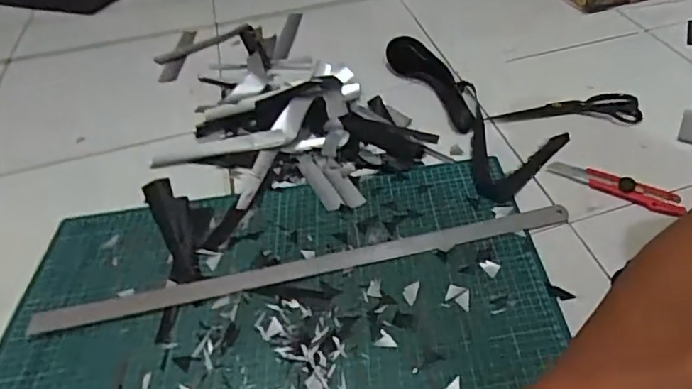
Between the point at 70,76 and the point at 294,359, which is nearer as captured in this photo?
the point at 294,359

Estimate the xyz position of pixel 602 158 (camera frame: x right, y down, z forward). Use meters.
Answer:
(0.366, -0.050, 0.752)

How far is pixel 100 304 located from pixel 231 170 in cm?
24.5

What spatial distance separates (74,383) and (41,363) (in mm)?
52

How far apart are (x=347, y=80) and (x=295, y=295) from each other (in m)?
0.428

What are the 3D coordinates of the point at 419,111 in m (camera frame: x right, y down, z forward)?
(0.120, -0.135, 0.894)

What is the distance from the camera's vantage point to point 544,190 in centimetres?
72.3

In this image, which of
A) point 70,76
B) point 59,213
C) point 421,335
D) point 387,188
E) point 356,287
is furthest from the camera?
point 70,76

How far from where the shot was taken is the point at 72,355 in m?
0.663

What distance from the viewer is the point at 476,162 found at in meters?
0.777

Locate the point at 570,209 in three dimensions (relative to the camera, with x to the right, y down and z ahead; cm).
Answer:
(29.0, 2.1, 69.0)

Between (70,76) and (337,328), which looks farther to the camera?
(70,76)

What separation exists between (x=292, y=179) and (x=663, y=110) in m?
0.570

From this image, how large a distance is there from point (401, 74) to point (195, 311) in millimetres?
533

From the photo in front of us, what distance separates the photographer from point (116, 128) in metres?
1.187

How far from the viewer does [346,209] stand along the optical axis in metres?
0.759

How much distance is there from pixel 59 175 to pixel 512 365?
27.64 inches

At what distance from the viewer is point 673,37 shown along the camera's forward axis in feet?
3.121

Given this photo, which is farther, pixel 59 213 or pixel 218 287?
pixel 59 213

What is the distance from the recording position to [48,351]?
2.205 feet

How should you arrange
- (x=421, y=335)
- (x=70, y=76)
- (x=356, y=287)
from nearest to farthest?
(x=421, y=335) < (x=356, y=287) < (x=70, y=76)

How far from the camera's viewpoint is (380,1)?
1260 millimetres

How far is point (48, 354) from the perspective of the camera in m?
0.669
